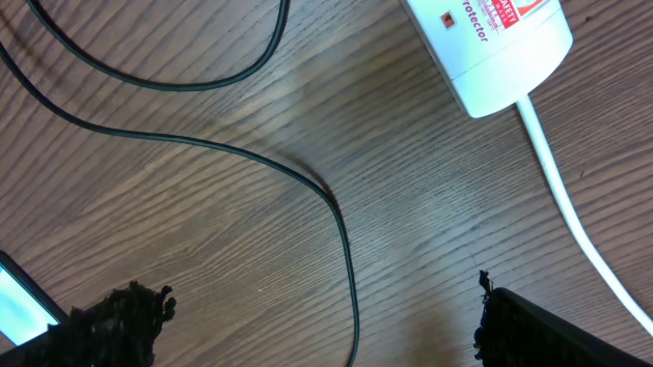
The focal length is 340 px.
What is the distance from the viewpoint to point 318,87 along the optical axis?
22.1 cm

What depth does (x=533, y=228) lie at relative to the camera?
255 millimetres

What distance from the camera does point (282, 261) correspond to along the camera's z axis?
0.287m

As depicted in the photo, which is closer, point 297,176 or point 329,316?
point 297,176

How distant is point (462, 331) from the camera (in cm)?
30.5

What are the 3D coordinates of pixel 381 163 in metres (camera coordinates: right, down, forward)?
(0.039, -0.014, 0.241)

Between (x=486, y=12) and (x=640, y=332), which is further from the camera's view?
(x=640, y=332)

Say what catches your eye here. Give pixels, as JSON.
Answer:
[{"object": "cable", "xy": [343, 240]}]

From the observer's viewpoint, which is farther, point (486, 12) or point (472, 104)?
point (472, 104)

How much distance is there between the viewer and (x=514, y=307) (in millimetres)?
81

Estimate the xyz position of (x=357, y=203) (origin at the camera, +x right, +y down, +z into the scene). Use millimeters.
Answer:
(24, 15, 257)

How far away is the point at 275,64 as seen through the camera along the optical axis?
0.217m

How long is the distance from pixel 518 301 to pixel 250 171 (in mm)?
202

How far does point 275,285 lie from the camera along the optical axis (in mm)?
299

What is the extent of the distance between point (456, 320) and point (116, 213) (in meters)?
0.307

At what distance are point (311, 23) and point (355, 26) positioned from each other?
2.7 cm

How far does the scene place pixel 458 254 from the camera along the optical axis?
270mm

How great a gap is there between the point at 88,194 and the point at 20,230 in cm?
8.5
